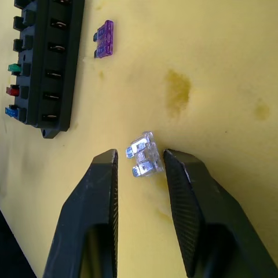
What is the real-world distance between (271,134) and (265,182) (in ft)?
0.049

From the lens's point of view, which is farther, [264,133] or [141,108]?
[141,108]

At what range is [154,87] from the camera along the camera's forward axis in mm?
105

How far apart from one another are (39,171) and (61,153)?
4.6 cm

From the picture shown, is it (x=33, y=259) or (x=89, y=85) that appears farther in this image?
(x=33, y=259)

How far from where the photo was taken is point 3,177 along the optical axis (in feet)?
0.967

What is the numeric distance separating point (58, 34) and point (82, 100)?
4.5cm

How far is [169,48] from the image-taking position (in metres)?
0.098

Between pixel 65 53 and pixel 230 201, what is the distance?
134 mm

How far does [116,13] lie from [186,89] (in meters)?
0.067

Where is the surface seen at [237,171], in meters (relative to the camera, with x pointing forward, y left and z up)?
(0.079, -0.033, -0.011)

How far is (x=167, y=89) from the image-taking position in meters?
0.100

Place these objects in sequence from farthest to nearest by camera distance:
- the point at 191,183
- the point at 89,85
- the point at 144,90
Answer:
1. the point at 89,85
2. the point at 144,90
3. the point at 191,183

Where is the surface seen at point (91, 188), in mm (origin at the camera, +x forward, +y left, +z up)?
(68, 14, -15)

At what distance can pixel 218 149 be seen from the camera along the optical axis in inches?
3.29

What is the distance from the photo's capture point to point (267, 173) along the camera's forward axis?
73mm

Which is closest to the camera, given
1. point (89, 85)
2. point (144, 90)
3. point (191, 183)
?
point (191, 183)

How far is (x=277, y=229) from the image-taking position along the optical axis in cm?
7.1

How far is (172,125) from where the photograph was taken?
0.322 feet

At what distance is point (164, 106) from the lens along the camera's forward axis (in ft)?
0.331

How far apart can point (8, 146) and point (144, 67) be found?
244 mm

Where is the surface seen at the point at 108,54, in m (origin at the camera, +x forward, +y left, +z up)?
(0.127, 0.017, 0.047)

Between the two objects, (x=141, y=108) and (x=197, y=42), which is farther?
(x=141, y=108)
